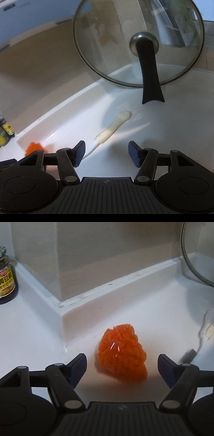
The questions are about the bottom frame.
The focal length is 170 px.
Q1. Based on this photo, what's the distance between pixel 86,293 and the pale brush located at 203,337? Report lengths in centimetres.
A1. 19.5 cm

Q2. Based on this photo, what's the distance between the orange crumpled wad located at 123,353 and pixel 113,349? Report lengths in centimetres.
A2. 1.0 cm

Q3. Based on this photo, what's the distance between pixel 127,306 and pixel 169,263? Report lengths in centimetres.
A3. 14.8 cm

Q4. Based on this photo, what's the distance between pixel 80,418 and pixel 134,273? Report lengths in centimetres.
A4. 24.7 cm

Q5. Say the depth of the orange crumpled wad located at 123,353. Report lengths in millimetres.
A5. 156 mm

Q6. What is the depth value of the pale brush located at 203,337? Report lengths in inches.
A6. 9.5 in

